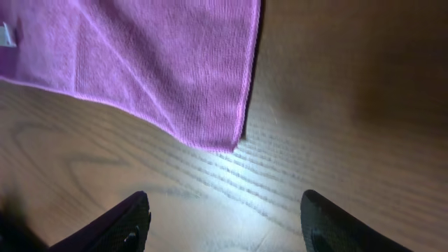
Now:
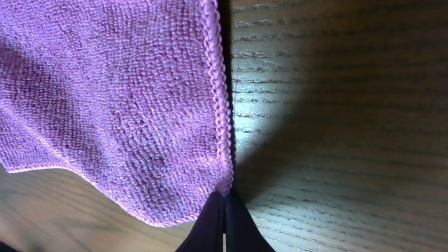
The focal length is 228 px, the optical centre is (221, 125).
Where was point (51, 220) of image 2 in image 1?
[58, 155]
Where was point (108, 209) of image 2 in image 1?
[127, 143]
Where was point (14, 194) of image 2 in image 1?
[33, 127]
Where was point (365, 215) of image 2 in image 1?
[297, 147]
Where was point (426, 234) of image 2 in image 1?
[322, 158]
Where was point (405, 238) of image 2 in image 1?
[313, 161]
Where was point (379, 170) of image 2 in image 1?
[307, 119]
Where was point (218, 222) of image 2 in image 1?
on the gripper
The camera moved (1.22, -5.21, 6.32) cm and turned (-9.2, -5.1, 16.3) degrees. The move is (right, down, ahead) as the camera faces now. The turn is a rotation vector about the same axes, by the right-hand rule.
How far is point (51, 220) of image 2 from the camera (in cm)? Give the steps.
In image 1: (58, 155)
Lens distortion: small
With the camera's turn undone = (58, 155) rotated by (9.2, 5.1, -16.3) degrees = (98, 156)
Parallax in y = 156 - 220 = -64 px
Pixels from centre = 156 - 125 = 31 px
Depth = (focal length * move down - pixels from centre * move ahead) / parallax = (228 * (-5.21) - 31 * 6.32) / (-64) = (-1187.88 - 195.92) / (-64) = -1383.8 / (-64) = 21.6 cm
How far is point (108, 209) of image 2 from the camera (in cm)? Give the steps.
In image 1: (127, 143)
Lens distortion: small
With the camera's turn undone = (127, 143) rotated by (9.2, 5.1, -16.3) degrees = (154, 129)
Parallax in y = 129 - 209 = -80 px
Pixels from centre = 129 - 125 = 4 px
Depth = (focal length * move down - pixels from centre * move ahead) / parallax = (228 * (-5.21) - 4 * 6.32) / (-80) = (-1187.88 - 25.28) / (-80) = -1213.16 / (-80) = 15.2 cm
